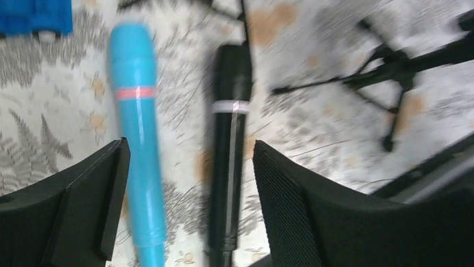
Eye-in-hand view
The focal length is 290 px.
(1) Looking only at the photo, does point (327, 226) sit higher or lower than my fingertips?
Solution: lower
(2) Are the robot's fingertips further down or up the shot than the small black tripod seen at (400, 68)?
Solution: down
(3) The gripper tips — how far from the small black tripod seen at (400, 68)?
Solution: 24.3 cm
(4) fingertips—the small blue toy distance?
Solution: 21.3 cm
